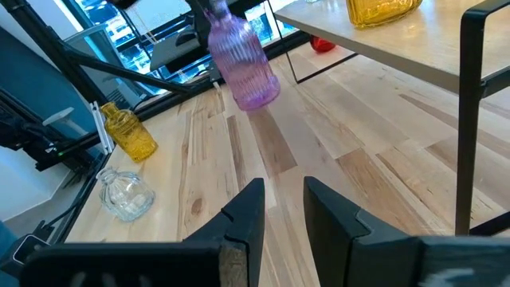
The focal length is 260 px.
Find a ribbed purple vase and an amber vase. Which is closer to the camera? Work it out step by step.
Ribbed purple vase: at (237, 54), depth ≈ 30.8 cm
Amber vase: at (124, 127), depth ≈ 51.7 cm
Comparison: 30.8 < 51.7
Closer to the camera: ribbed purple vase
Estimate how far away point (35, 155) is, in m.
0.75
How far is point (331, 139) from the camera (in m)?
0.36
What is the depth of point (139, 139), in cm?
53.8
